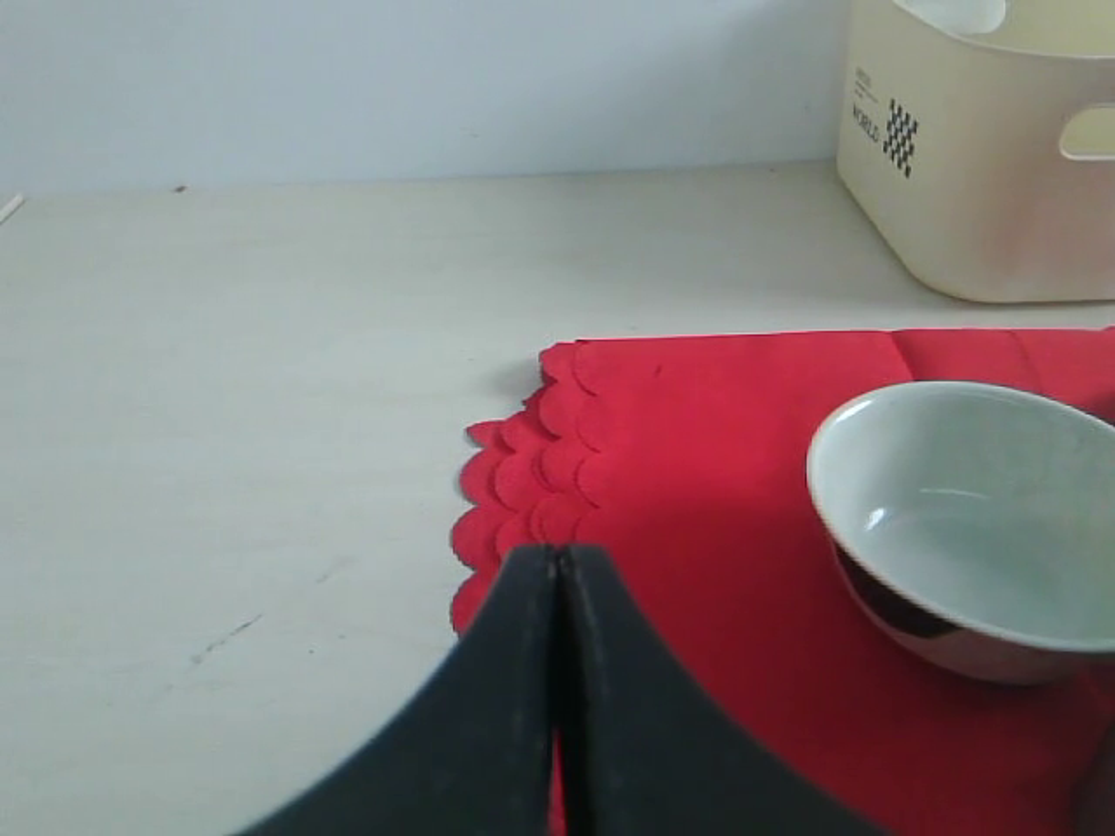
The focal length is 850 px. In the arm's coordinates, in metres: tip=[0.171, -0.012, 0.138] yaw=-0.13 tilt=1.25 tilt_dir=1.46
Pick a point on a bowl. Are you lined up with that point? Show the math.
Bowl: pixel (966, 525)
Where the gripper would land if lowered straight down: below the image
Gap right in the image ≈ 0.148 m
Gap up in the image ≈ 0.147 m
Image right, in the arm's axes = (cos(yaw), sin(yaw)) = (cos(-0.13), sin(-0.13)) = (0.992, -0.130)
Image up, in the arm's axes = (-sin(yaw), cos(yaw)) = (0.130, 0.992)
Move = gap right · image right + gap up · image up = 0.148 · (0.992, -0.130) + 0.147 · (0.130, 0.992) = (0.166, 0.127) m
New position = tip + move = (0.171, -0.012) + (0.166, 0.127) = (0.337, 0.115) m
Length of the move = √(0.166² + 0.127²) = 0.209 m
Lined up (within 0.02 m)? 0.209 ≥ 0.02, so no
